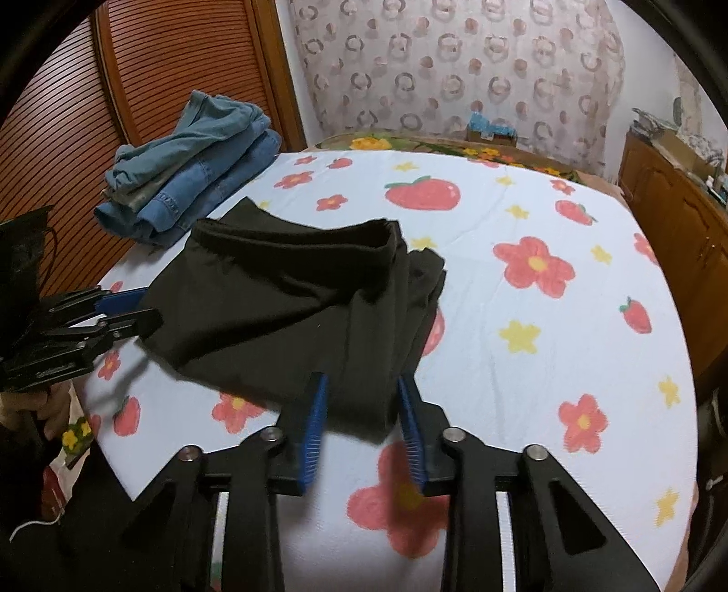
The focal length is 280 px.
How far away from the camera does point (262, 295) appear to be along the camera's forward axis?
0.169 m

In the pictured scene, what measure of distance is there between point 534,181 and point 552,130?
1.617 meters

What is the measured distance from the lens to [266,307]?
0.534 ft

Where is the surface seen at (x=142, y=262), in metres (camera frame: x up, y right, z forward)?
(0.066, -0.273, 0.283)

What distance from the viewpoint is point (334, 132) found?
5.966 feet

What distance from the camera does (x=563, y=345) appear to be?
0.442 ft

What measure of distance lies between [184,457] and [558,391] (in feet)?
0.533

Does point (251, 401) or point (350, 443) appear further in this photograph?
point (251, 401)

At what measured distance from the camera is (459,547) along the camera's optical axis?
1.60 inches

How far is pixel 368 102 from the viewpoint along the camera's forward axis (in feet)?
5.111

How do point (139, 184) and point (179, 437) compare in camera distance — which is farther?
point (139, 184)

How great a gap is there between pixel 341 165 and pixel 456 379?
12.35 inches

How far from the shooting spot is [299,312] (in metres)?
0.160

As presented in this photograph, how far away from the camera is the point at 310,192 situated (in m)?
0.300

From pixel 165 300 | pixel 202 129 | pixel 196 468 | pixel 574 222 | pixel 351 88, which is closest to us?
pixel 196 468

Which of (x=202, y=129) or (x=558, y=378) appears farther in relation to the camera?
(x=202, y=129)

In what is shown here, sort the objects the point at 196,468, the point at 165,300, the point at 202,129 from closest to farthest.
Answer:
the point at 196,468, the point at 165,300, the point at 202,129

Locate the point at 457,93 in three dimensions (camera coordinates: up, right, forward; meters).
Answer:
(1.360, 0.611, 1.299)

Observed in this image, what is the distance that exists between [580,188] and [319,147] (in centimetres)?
115.1

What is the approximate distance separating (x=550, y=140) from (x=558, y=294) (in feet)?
5.947

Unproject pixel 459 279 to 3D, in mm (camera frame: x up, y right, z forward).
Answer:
(23, 66, 179)

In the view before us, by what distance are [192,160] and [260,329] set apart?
10.11 inches

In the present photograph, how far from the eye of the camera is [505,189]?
0.261 meters
